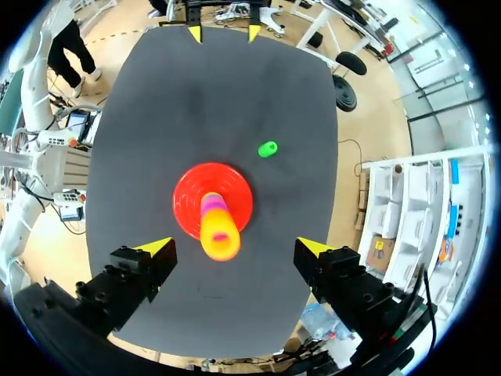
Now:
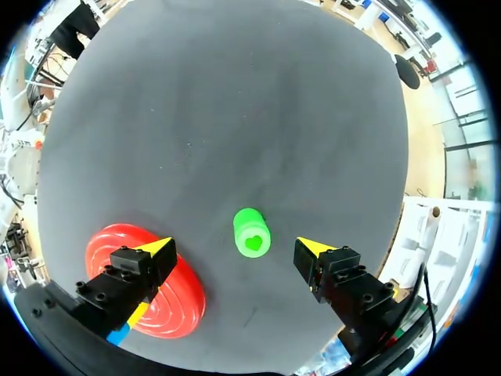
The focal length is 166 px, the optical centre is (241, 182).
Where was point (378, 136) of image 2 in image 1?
[316, 113]
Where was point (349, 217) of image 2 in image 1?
[307, 148]
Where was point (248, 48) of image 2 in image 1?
[253, 80]
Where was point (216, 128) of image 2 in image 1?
[248, 116]
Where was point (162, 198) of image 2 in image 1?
[229, 146]
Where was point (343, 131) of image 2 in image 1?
[297, 114]
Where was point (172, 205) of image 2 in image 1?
[234, 148]
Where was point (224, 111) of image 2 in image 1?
[249, 110]
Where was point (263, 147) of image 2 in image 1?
[267, 123]
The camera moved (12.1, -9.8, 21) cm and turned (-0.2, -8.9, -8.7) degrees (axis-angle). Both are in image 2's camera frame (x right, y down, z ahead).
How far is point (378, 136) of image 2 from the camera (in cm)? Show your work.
Same point in image 1: (316, 113)
Lens distortion: too large to triangulate
Depth ≈ 15.3 cm
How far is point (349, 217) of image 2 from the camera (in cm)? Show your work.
Same point in image 1: (307, 148)
Lens distortion: too large to triangulate
Depth ≈ 15.4 cm
